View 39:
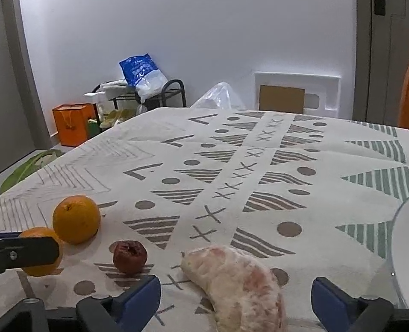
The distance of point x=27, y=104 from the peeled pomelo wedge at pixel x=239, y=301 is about 2.8 meters.
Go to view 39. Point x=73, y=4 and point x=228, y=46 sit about 1.3 meters from each other.
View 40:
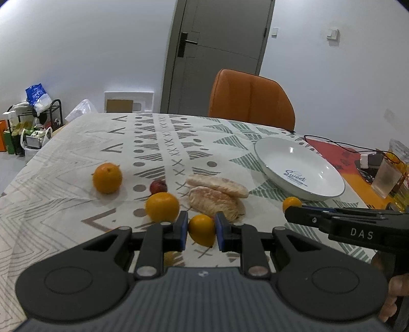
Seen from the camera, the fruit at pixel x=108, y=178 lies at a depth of 0.2 meters.
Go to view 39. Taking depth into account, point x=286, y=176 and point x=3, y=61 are 2.8 meters apart.
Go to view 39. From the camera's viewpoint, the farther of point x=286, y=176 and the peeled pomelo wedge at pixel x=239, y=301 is point x=286, y=176.
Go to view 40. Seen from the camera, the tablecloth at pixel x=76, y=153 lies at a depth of 0.3 meters.
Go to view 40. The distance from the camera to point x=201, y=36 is 1.4 meters.
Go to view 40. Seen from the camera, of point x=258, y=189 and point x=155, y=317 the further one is point x=258, y=189.
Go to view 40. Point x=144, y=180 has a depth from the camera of 0.3 meters.
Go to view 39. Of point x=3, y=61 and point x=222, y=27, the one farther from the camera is point x=3, y=61.
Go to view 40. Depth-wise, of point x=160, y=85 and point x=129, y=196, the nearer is point x=129, y=196.
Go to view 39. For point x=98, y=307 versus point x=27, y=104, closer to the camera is point x=98, y=307.
